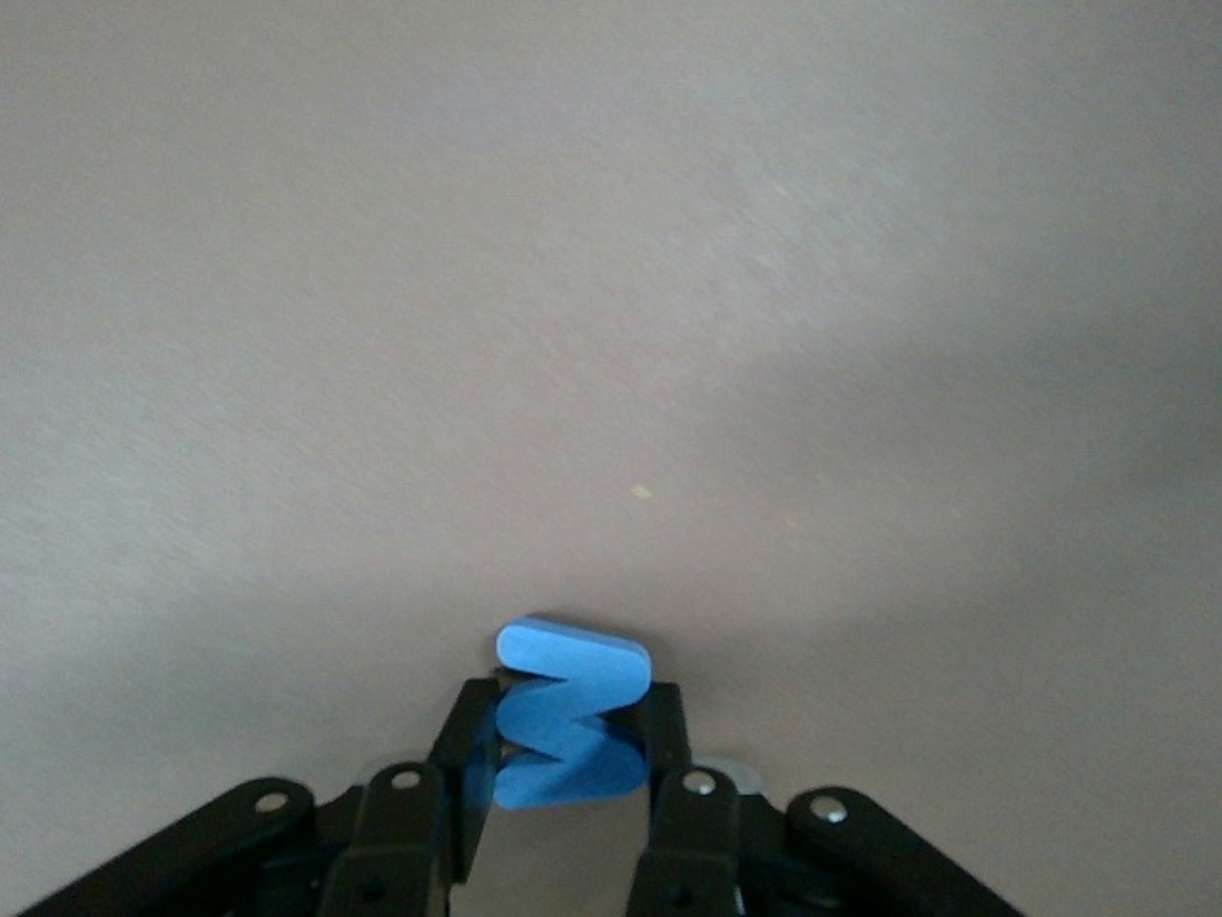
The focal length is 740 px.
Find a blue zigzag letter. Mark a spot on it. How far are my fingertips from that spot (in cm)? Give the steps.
Where the fingertips would meet: at (570, 746), depth ≈ 16.4 cm
Blue zigzag letter: at (575, 759), depth ≈ 15.1 cm
Ahead = object depth − fingertip depth = 15.1 − 16.4 = -1.3 cm
Right of the fingertips ≈ 0.2 cm
Down from the fingertips ≈ -0.3 cm
Total distance = √(ahead² + right² + down²) = √((-1.3)² + 0.2² + (-0.3)²) = 1.3 cm
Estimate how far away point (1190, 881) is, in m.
0.162
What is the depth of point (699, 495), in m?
0.159
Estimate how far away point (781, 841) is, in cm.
11.1
